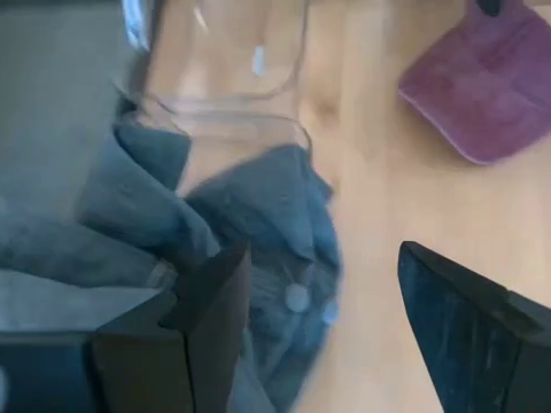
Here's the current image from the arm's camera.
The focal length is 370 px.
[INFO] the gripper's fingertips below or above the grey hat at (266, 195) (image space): Below.
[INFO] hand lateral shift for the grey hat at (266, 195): Left by 25 millimetres.
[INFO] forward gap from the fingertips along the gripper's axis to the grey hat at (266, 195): 130 millimetres.
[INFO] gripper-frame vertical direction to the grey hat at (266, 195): Down.
